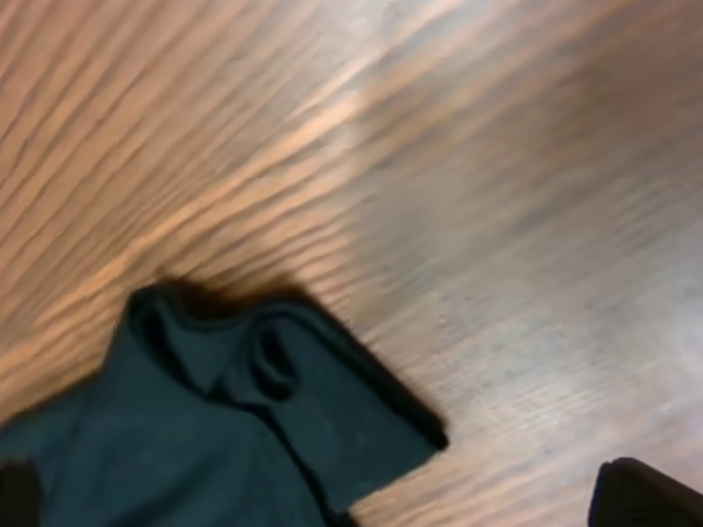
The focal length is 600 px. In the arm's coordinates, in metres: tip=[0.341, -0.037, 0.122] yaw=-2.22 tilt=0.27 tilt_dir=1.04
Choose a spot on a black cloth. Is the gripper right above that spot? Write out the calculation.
Black cloth: at (207, 454)
Going straight down, the gripper lands at: (417, 210)
Gap right in the image ≈ -0.089 m
Gap up in the image ≈ -0.133 m
Image right, in the arm's axes = (cos(yaw), sin(yaw)) = (cos(-2.22), sin(-2.22)) = (-0.605, -0.797)
Image up, in the arm's axes = (-sin(yaw), cos(yaw)) = (0.797, -0.605)
Move = gap right × image right + gap up × image up = -0.089 × (-0.605, -0.797) + (-0.133) × (0.797, -0.605) = (-0.052, 0.151) m
Goal = tip + move = (0.341, -0.037) + (-0.052, 0.151) = (0.289, 0.114) m
Distance to move = √((-0.052)² + 0.151²) = 0.160 m
Lined up (within 0.02 m)? 0.160 ≥ 0.02, so no
